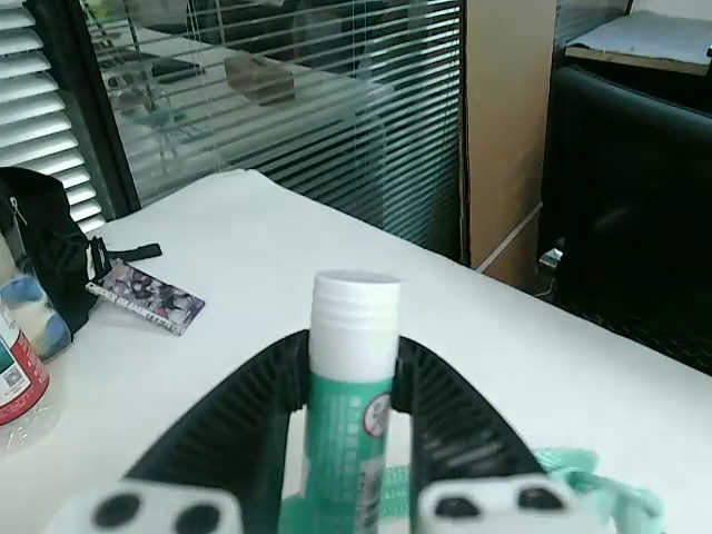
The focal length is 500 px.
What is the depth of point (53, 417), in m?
0.415
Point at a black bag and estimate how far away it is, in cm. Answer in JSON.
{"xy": [60, 253], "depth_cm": 44.9}
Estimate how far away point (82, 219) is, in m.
0.664
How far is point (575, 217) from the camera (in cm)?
64.4
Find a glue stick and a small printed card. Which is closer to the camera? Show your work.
Glue stick: at (354, 305), depth ≈ 12.1 cm
Small printed card: at (164, 305), depth ≈ 50.6 cm
Compare the depths: 12.1 < 50.6
Answer: glue stick
